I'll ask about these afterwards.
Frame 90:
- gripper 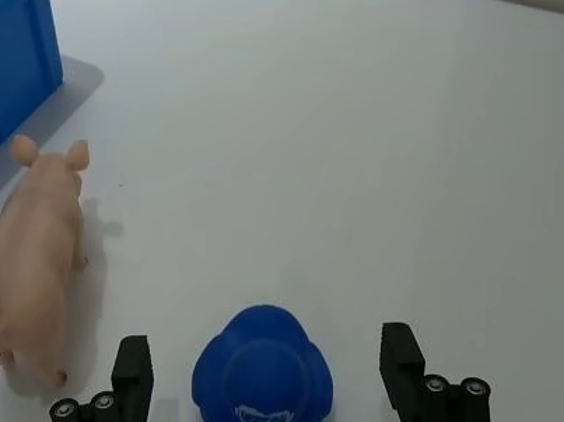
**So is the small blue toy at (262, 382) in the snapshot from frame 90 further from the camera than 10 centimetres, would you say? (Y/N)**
Y

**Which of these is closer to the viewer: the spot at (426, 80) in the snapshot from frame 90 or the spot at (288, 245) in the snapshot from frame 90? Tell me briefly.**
That's the spot at (288, 245) in the snapshot from frame 90.

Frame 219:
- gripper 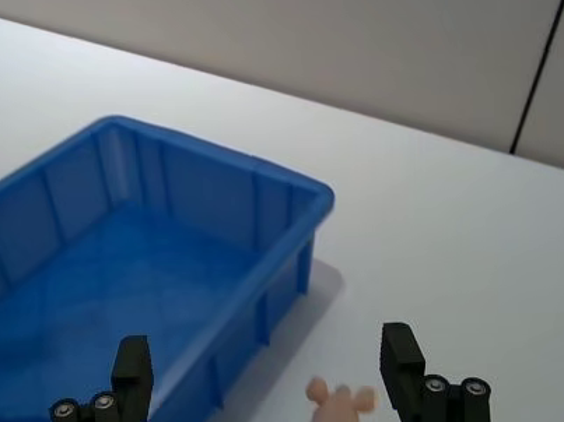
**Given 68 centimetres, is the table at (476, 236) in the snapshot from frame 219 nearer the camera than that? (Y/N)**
Y

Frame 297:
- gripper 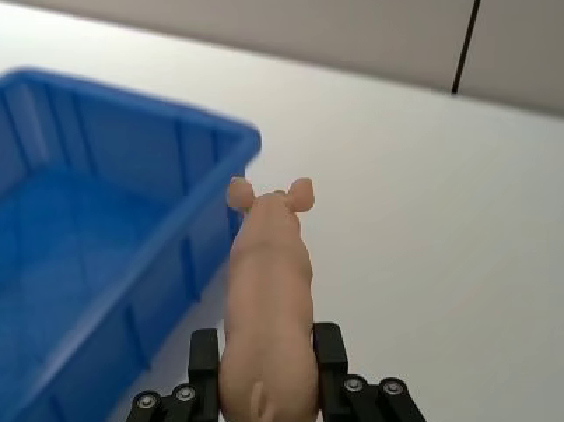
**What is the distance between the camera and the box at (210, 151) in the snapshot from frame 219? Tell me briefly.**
It's roughly 34.9 centimetres from the lens.

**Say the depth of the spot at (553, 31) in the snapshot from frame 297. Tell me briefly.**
Approximately 41.9 centimetres.

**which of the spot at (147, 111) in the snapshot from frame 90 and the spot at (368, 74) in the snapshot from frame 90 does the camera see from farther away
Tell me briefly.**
the spot at (368, 74) in the snapshot from frame 90

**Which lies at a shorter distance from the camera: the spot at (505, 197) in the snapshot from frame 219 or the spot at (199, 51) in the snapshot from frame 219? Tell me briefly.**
The spot at (505, 197) in the snapshot from frame 219 is closer to the camera.

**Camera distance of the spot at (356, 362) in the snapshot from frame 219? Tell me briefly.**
31.7 centimetres, roughly.

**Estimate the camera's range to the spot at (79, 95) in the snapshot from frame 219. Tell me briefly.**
55.1 centimetres.

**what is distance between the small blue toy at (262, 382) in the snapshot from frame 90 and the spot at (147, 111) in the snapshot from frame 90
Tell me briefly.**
My estimate is 19.1 centimetres.

